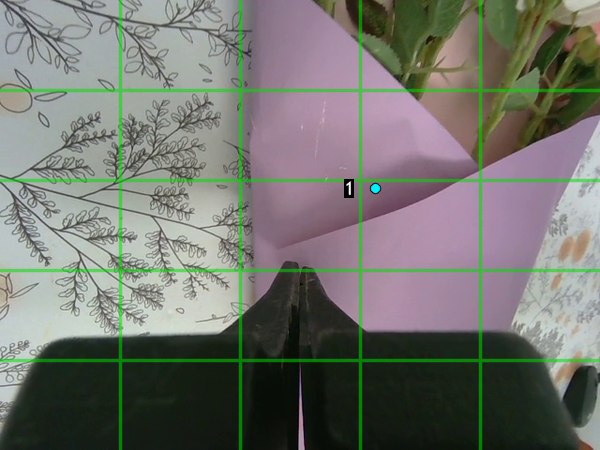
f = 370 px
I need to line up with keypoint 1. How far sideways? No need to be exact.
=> Roughly 45 millimetres to the right for keypoint 1.
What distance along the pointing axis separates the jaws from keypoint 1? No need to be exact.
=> Around 76 millimetres forward.
